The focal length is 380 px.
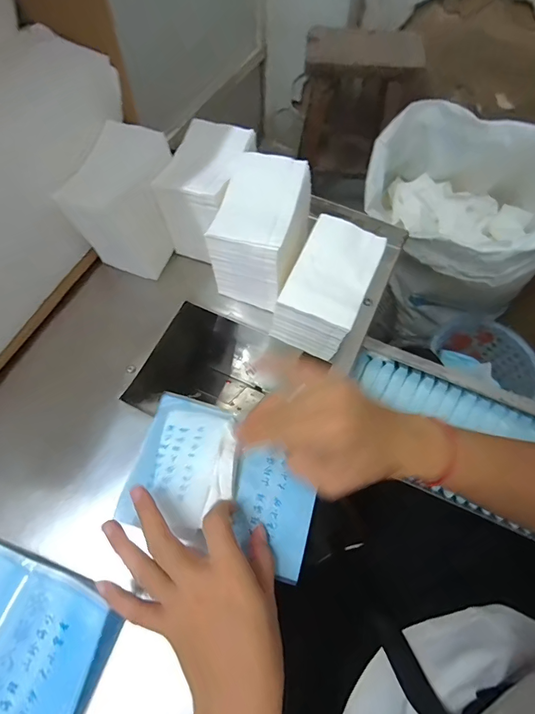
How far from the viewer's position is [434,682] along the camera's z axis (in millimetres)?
305

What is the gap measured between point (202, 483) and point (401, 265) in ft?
2.458

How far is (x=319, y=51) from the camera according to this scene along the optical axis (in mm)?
1027

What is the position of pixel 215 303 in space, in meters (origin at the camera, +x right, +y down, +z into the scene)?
(-0.057, -0.059, 0.412)

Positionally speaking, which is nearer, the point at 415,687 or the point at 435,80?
the point at 415,687

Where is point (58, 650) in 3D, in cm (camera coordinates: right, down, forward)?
(-14.9, 20.9, 26.9)

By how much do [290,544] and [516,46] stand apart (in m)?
1.525

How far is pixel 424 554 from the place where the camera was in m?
0.607

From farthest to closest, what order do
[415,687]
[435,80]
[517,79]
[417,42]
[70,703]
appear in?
[435,80] > [517,79] > [417,42] > [415,687] > [70,703]

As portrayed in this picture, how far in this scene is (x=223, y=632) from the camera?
0.239 m

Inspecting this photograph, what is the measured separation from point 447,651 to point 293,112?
64.24 inches

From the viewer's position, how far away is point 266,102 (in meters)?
1.463

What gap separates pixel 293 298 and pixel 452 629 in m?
0.329

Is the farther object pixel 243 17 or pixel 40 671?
pixel 243 17

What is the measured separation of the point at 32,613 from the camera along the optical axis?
0.279m

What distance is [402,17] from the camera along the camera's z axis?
3.917 ft

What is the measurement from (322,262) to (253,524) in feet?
0.777

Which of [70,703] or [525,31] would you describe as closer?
[70,703]

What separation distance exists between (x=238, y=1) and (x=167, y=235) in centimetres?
128.1

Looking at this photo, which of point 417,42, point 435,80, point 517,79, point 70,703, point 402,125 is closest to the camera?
point 70,703

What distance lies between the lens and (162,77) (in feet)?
4.779

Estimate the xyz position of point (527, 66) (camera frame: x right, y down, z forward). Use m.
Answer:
(0.790, -0.882, 1.144)

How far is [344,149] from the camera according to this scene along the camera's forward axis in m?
1.464
